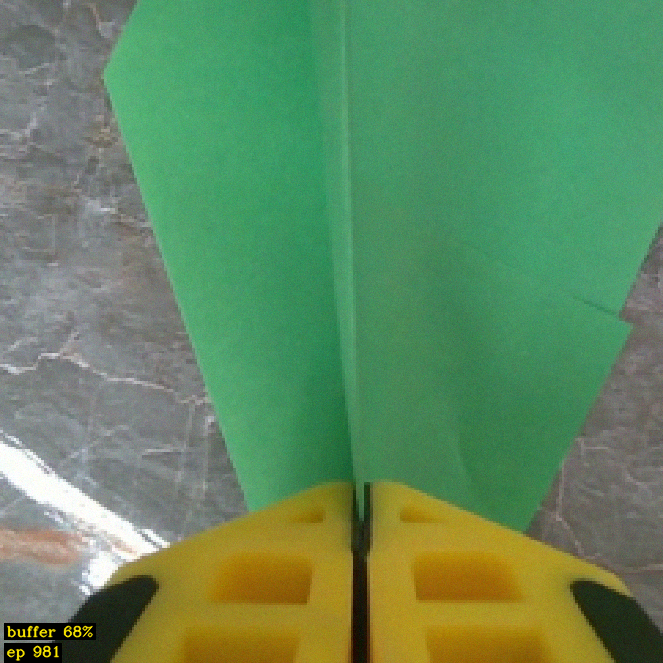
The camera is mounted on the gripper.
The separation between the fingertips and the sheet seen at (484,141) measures 0.06 meters.
